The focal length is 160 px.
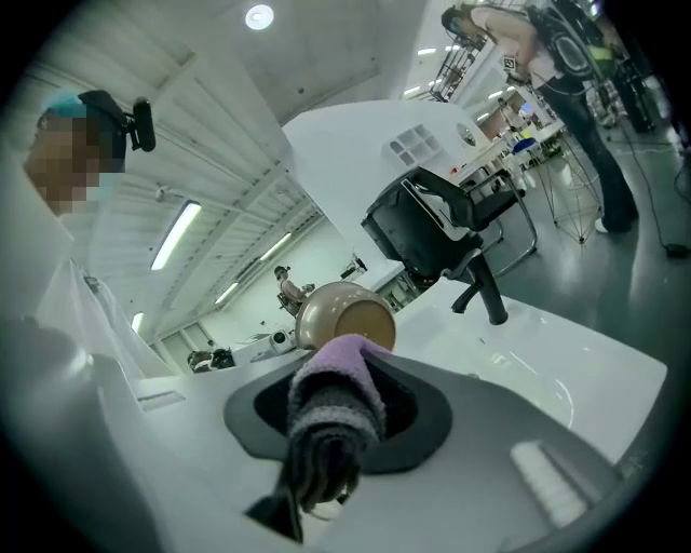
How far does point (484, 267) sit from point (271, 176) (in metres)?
2.842

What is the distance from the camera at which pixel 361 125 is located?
2401mm

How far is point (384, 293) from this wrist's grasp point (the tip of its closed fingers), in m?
1.266

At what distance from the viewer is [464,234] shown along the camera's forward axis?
4.335ft

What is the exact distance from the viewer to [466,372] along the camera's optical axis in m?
0.258

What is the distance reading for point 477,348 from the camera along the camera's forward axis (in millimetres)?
277

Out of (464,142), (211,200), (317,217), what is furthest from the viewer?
(317,217)

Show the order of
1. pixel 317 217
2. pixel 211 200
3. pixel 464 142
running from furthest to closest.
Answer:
pixel 317 217
pixel 464 142
pixel 211 200

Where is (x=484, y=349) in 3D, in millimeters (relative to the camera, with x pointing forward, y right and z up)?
(262, 305, -166)

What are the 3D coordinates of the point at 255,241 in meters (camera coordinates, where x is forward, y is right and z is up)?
(4.104, -2.317, 0.809)

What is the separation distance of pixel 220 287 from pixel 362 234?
16.103 ft

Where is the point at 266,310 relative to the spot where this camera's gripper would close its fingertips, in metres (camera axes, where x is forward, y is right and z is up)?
(5.267, -2.619, -1.328)

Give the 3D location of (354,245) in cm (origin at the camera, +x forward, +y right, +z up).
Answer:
(193.4, 16.3, 30.6)

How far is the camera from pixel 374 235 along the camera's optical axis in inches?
73.49

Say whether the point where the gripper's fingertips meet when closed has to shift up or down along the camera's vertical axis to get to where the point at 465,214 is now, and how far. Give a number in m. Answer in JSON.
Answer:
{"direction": "up", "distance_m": 0.451}

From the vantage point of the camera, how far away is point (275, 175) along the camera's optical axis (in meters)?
2.251

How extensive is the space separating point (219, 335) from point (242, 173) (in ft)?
17.725

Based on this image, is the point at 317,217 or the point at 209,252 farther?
the point at 317,217

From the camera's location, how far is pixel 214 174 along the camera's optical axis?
1543mm

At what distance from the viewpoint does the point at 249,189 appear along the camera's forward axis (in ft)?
7.544

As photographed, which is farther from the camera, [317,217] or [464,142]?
[317,217]

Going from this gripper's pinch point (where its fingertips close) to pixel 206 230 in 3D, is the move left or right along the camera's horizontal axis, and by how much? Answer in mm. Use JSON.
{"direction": "left", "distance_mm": 2283}

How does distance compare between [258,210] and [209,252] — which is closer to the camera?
[209,252]

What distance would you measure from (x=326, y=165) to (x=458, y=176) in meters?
2.187

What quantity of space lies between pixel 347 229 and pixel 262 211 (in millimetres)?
2236

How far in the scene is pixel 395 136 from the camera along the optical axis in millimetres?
2323

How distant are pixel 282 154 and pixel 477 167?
313.6 cm
